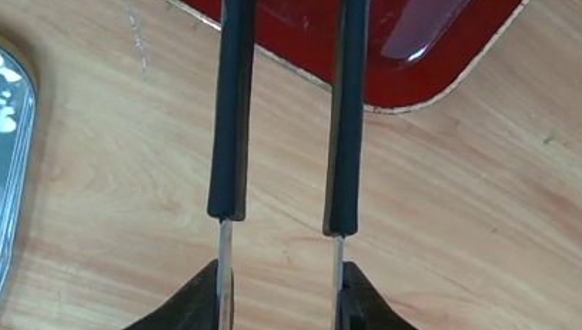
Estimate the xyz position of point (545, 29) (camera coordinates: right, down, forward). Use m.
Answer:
(0.101, -0.053, 0.242)

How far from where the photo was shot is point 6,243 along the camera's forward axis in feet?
0.872

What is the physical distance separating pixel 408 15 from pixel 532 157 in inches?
3.80

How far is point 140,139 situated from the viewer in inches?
9.82

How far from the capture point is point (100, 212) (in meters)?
0.267

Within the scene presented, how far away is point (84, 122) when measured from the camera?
0.242m

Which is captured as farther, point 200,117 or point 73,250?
point 73,250

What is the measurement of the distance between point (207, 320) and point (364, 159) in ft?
0.546

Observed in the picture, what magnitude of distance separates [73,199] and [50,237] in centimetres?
2.5

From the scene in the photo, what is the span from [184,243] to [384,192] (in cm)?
9.4

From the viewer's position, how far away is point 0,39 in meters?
0.218

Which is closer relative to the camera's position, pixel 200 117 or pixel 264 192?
pixel 200 117

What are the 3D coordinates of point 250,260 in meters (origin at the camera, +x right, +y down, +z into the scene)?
(-0.019, 0.046, 0.293)

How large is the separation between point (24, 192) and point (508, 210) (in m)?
0.219

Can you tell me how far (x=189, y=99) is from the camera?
0.794 feet

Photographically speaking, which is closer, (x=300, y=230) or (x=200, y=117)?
(x=200, y=117)

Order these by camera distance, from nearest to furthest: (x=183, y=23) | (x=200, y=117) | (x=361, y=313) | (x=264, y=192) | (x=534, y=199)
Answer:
1. (x=361, y=313)
2. (x=183, y=23)
3. (x=200, y=117)
4. (x=264, y=192)
5. (x=534, y=199)

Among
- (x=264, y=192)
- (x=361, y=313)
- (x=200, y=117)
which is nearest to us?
(x=361, y=313)

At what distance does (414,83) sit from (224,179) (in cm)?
12.6

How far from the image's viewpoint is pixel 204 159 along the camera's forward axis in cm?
25.8

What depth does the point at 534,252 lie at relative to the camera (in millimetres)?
311

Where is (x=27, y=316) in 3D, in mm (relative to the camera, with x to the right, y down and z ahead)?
(-128, 74, 297)

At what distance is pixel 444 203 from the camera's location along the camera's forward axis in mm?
286
